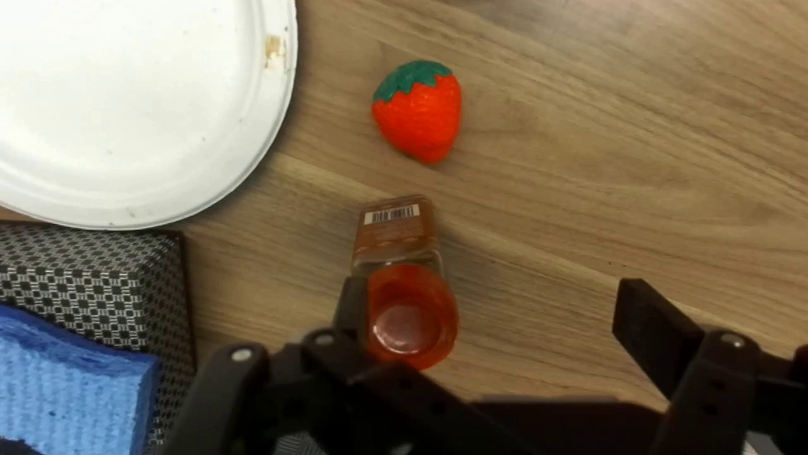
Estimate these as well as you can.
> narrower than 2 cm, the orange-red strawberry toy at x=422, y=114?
No.
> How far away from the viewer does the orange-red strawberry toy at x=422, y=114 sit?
Roughly 21.6 cm.
